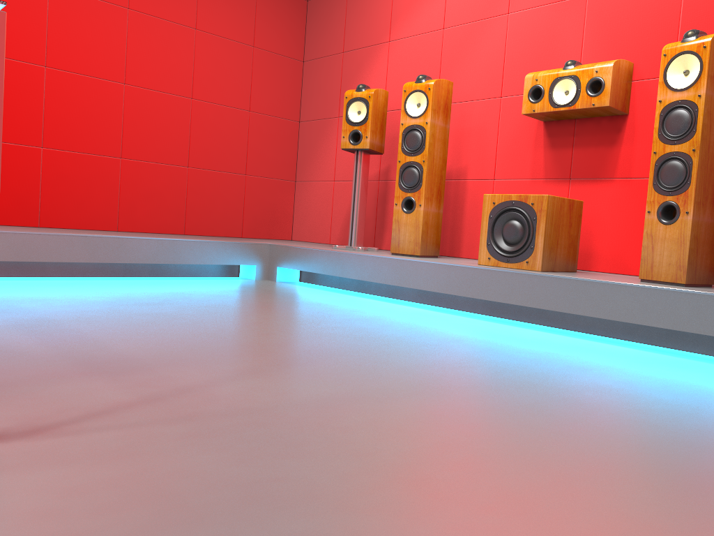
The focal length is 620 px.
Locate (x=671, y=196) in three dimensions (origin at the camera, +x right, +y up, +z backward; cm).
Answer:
(130, 30, -255)

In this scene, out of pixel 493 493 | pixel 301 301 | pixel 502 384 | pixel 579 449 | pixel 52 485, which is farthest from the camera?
pixel 301 301

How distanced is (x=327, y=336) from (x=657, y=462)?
4.08ft

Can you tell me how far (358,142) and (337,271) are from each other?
2.81ft

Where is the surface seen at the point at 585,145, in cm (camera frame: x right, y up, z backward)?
(125, 67, -338)

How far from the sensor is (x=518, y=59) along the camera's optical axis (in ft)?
12.1

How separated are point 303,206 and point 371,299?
192cm

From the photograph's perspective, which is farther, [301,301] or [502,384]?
[301,301]

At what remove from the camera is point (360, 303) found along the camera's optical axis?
3.25 meters

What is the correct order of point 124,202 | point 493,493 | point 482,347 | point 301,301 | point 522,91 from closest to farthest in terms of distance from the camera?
point 493,493 < point 482,347 < point 301,301 < point 522,91 < point 124,202

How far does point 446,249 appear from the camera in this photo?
406 cm

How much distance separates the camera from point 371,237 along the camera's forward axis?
15.0ft

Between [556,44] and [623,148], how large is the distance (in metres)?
0.75

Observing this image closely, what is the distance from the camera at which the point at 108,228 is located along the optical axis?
13.8ft

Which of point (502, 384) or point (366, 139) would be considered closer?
point (502, 384)

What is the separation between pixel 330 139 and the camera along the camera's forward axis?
4929mm

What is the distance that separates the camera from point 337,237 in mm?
4859

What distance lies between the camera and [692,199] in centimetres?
248

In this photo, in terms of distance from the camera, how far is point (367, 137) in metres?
3.87

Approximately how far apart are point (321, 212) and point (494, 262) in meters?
2.19

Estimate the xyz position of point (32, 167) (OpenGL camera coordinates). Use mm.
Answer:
(-2022, 623, -3852)

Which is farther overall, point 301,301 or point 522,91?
point 522,91

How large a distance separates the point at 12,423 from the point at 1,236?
7.59 feet
